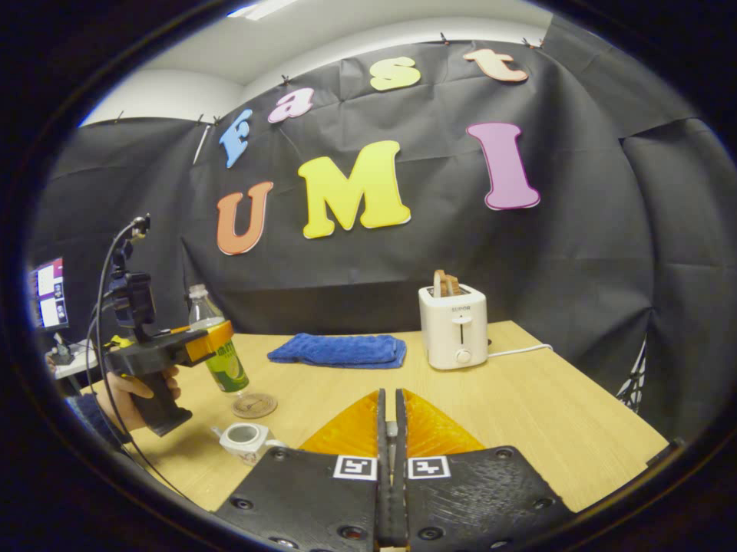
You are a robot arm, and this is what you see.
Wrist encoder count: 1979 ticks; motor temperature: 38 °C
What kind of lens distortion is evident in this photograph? Strong fisheye distortion with dark edges.
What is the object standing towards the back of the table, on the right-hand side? It is a white toaster with bread in it.
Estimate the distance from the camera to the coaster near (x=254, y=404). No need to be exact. 35 centimetres
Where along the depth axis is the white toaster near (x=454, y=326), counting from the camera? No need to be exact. 41 centimetres
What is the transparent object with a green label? It is a plastic bottle.
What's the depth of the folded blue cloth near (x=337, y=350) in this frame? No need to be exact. 58 centimetres
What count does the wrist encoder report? The wrist encoder reports a count of 1979 ticks.
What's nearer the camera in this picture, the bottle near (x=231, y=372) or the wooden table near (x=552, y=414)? The wooden table
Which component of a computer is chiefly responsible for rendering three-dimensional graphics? The graphics processing unit (GPU).
